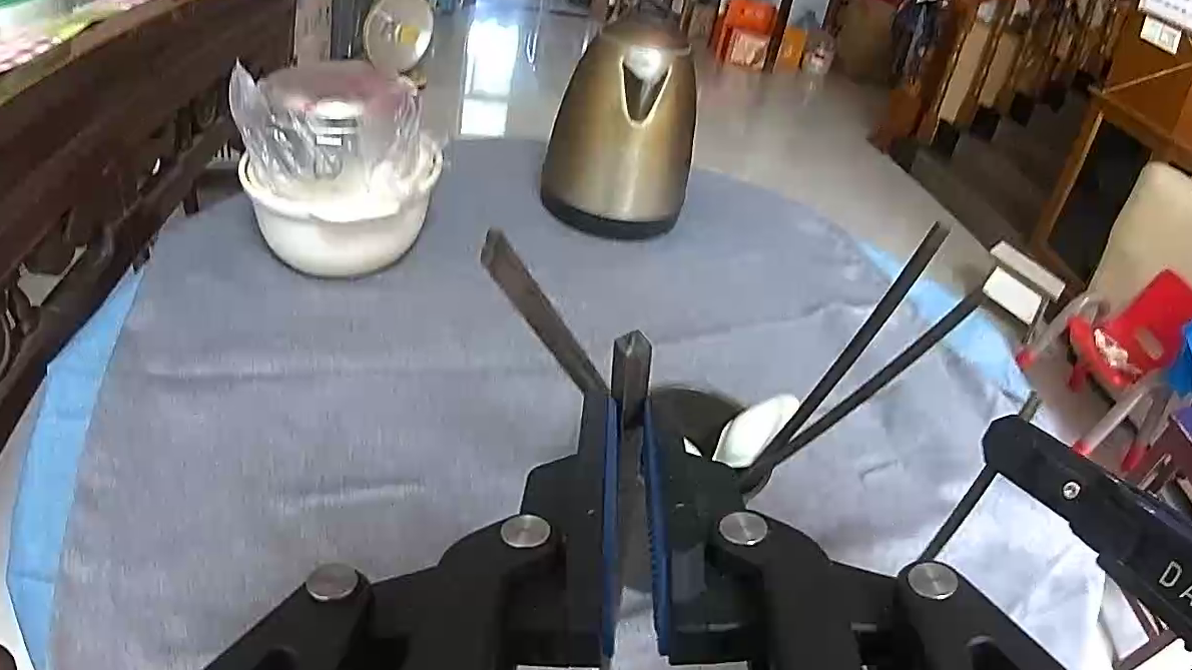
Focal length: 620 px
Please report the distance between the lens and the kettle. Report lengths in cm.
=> Approx. 57.7 cm.
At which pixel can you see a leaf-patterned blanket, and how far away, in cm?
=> Not visible.
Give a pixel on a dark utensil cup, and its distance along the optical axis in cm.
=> (701, 416), 31.5 cm
